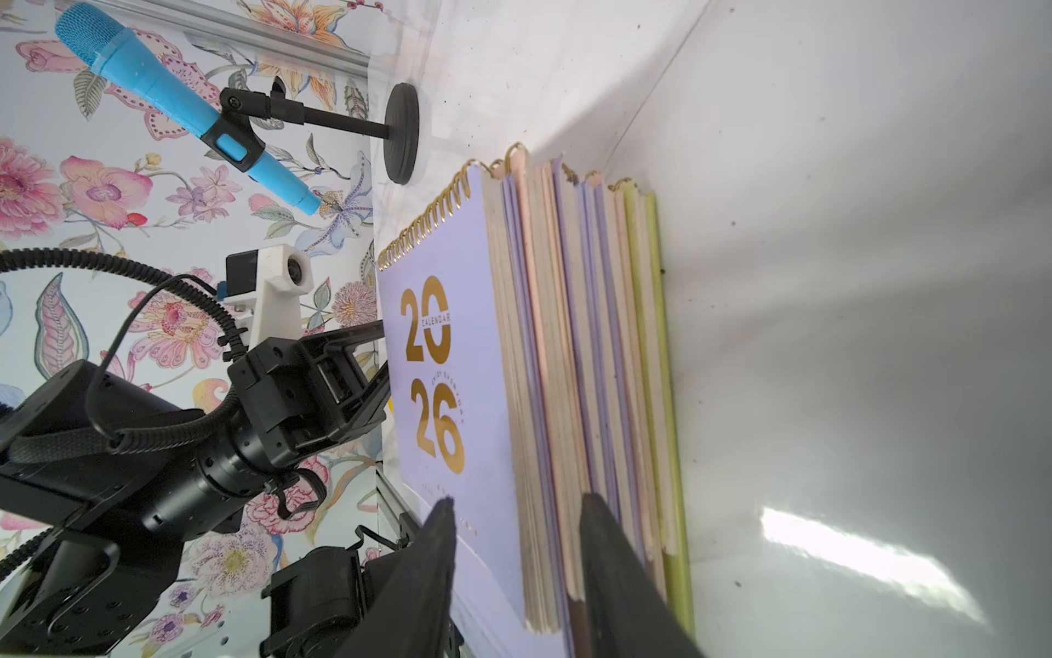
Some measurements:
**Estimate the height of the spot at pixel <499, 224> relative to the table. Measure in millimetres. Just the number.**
76

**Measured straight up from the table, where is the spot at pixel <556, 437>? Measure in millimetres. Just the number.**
62

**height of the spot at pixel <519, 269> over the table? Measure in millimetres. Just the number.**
69

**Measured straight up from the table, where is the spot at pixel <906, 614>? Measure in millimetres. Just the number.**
0

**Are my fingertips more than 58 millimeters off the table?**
Yes

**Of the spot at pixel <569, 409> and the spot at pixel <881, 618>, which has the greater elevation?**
spot at pixel <569, 409>

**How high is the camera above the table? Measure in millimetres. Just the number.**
134

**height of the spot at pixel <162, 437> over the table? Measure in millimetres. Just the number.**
198

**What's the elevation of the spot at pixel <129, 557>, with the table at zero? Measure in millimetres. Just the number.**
217

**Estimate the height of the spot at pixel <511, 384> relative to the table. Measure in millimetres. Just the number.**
76

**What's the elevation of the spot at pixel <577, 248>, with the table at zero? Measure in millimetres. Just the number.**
48

